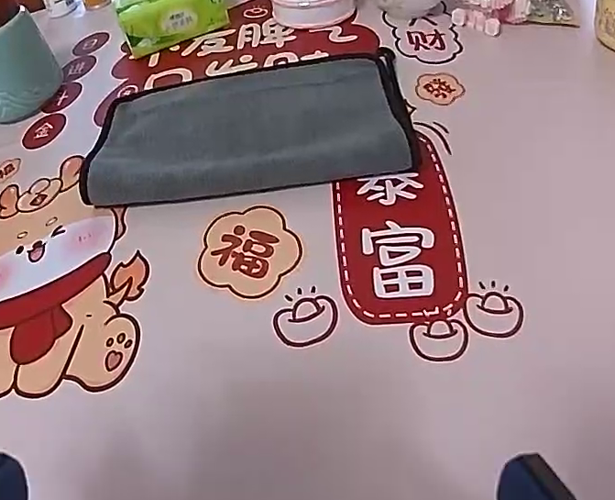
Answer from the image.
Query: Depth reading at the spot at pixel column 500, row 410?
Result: 13 in
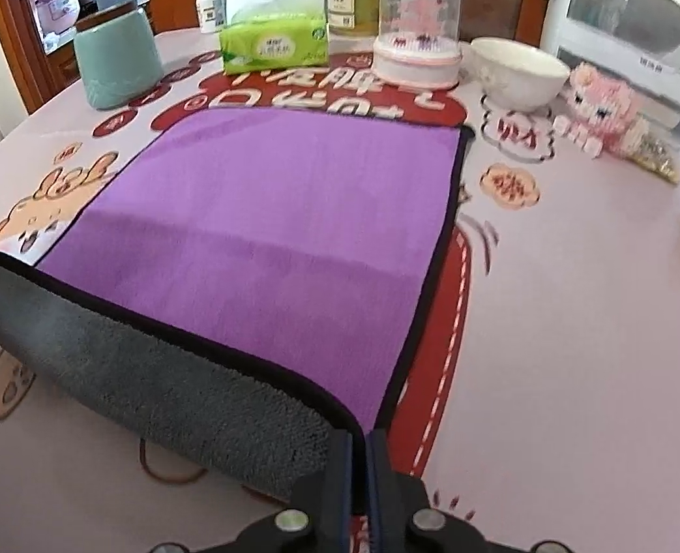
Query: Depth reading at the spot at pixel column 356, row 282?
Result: 9 in
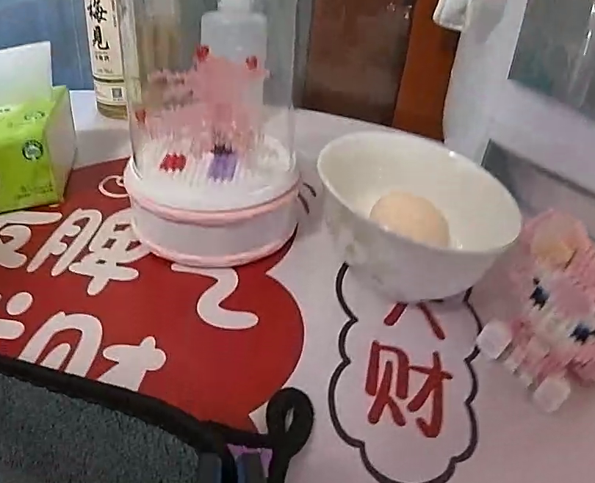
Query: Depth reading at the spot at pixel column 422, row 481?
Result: 7 in
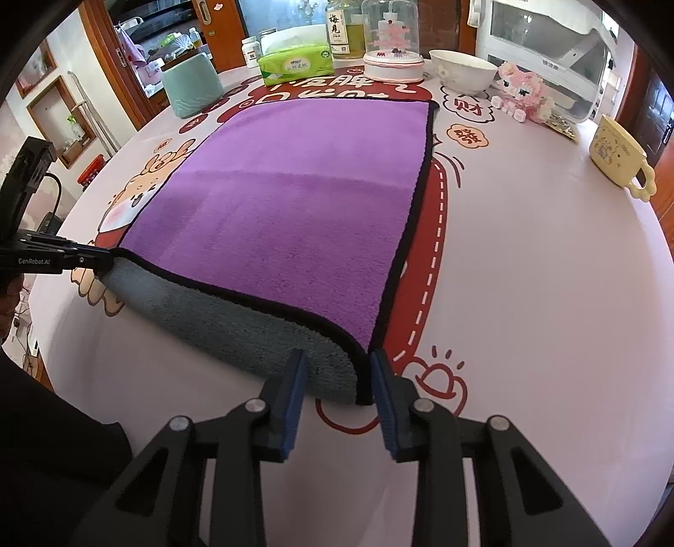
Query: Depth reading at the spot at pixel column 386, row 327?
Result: 6 in
